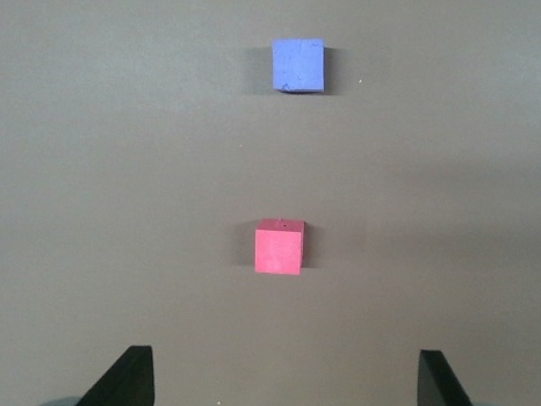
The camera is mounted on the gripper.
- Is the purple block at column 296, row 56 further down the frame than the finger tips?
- No.
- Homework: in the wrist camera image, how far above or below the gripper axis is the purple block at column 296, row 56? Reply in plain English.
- Go 8 inches up.
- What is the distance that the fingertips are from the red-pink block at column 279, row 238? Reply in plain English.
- 17 inches in a straight line.
